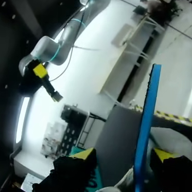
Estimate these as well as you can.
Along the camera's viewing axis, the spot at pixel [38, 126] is 288.9 cm out.
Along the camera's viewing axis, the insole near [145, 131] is 7.8 cm out.
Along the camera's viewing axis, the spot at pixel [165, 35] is 225.9 cm out.
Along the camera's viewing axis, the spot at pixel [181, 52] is 135.7 cm out.
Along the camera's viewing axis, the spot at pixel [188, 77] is 99.9 cm out.
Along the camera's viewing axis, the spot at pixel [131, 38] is 250.8 cm out.
